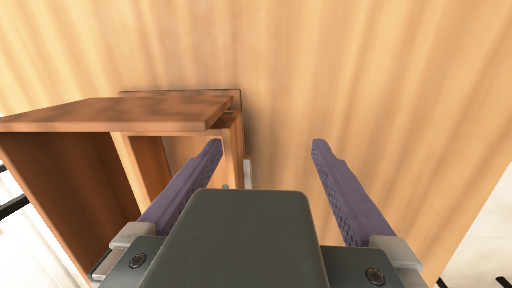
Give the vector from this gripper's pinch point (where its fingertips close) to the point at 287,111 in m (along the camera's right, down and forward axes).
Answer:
(0.036, -0.049, 0.098)

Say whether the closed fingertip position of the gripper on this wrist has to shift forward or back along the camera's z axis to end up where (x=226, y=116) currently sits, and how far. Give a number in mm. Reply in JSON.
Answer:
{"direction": "forward", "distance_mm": 54}

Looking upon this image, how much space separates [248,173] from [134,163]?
0.132 meters

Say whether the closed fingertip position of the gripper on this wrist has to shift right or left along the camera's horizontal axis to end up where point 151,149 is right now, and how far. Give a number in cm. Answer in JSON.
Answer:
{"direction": "left", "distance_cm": 14.1}

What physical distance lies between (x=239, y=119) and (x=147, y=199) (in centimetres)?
15.2

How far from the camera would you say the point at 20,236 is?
157.8 centimetres

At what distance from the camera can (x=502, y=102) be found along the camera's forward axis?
0.779ft

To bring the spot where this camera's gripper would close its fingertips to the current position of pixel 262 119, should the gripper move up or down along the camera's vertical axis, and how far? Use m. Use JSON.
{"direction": "up", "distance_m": 0.039}

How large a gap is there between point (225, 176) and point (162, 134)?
0.405 feet

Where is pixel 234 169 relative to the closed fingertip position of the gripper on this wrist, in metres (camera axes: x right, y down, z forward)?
(-0.032, 0.025, 0.029)

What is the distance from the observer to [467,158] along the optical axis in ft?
0.894

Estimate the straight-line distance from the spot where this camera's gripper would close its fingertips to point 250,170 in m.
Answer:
0.075

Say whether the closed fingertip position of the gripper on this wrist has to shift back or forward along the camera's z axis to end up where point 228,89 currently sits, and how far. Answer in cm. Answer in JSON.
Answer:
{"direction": "forward", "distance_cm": 8.4}

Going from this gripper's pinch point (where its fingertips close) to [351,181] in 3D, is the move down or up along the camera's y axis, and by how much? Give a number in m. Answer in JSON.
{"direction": "down", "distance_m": 0.018}

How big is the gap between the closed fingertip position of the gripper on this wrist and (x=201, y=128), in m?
0.064

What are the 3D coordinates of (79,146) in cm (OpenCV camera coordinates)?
(-19.9, 0.3, 20.8)

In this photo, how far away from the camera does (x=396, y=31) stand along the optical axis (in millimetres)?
216

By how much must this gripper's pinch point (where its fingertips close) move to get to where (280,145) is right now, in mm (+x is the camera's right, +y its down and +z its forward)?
(29, 0, 121)

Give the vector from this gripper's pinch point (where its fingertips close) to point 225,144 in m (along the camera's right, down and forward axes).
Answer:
(-0.039, -0.002, 0.015)

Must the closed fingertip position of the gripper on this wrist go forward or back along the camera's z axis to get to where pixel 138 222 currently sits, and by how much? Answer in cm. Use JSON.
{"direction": "back", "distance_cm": 9.0}
